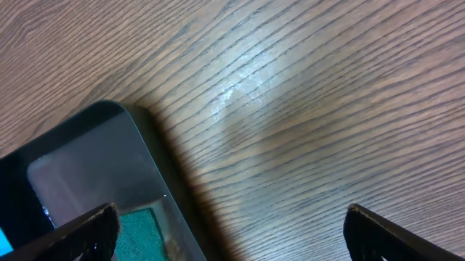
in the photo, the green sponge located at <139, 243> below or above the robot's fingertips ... below
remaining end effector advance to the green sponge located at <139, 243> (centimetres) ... 8
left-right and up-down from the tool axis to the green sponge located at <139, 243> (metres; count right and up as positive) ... (-0.09, -0.12)
